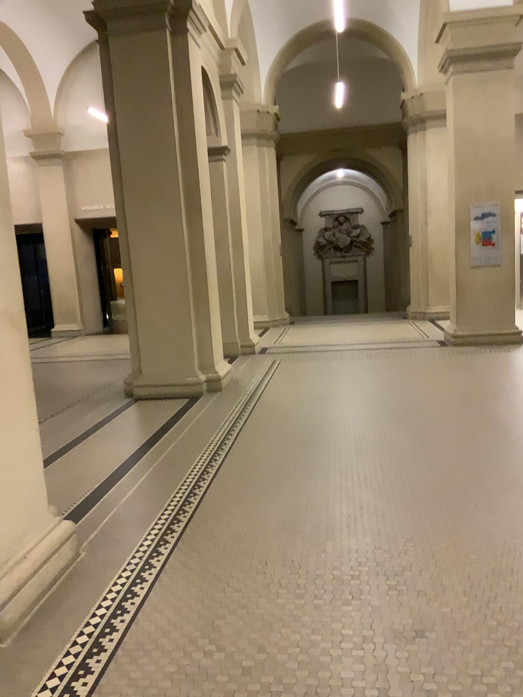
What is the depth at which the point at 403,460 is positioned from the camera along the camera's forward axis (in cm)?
402

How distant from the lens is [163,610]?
2457 millimetres

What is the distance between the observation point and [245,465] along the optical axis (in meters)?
4.12

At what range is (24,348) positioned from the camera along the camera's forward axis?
274cm

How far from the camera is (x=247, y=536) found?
3.06 meters

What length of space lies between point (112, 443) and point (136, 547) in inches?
72.5

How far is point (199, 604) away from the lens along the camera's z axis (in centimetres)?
248

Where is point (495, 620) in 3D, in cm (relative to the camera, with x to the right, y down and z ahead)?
(91, 109, 225)

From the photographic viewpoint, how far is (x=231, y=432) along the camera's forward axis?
15.9 ft

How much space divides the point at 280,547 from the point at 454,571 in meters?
0.84

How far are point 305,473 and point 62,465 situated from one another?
71.5 inches

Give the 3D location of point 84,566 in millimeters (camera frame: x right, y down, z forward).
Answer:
(-869, 1114, 2867)

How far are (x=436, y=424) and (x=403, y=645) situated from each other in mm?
2771

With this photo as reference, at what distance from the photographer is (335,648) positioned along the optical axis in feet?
7.08

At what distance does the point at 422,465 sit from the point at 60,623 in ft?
8.05

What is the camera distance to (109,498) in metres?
3.65

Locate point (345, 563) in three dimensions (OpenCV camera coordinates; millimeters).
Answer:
(403, 1048, 2729)
